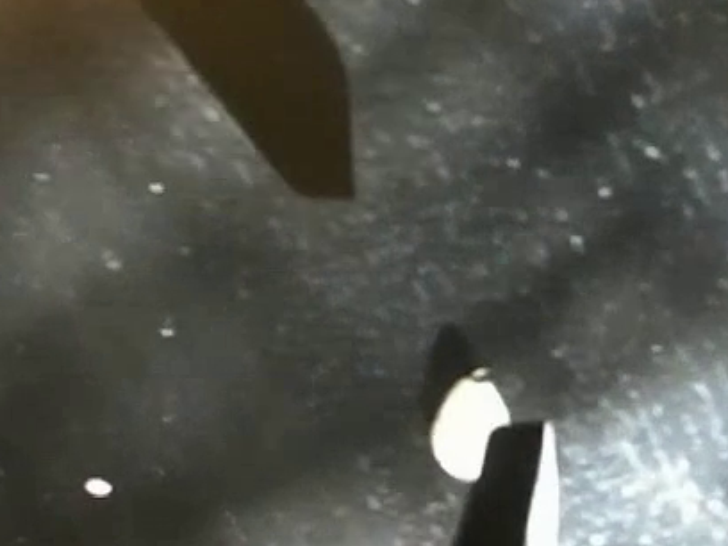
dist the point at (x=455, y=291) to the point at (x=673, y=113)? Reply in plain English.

The distance of the point at (x=455, y=291) from the point at (x=673, y=113) is about 3.8 cm.

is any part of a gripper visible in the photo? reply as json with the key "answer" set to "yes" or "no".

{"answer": "yes"}

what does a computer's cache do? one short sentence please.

it keeps copies of often-used data close at hand so it can be fetched faster.

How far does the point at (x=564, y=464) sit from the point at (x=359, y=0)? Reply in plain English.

The distance separating the point at (x=359, y=0) and the point at (x=564, y=464) is roughly 6.9 cm.

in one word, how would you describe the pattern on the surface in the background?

speckled

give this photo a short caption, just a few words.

gripper near a pale rounded object

